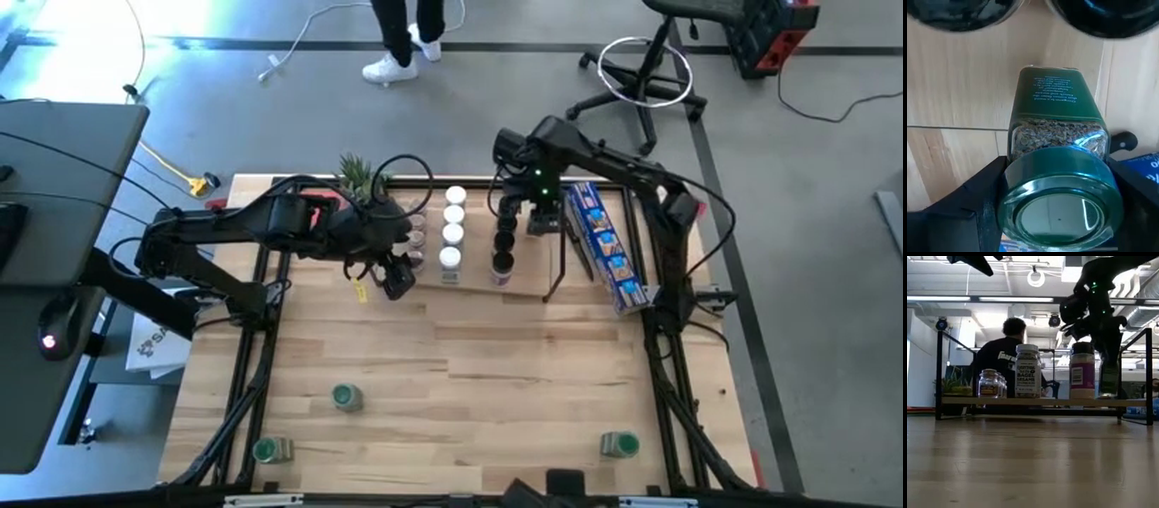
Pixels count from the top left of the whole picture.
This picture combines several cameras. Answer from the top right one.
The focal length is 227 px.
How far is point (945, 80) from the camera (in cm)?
22.7
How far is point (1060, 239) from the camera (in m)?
0.079
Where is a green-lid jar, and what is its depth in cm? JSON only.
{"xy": [1059, 157], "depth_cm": 7.2}
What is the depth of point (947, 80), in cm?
22.7
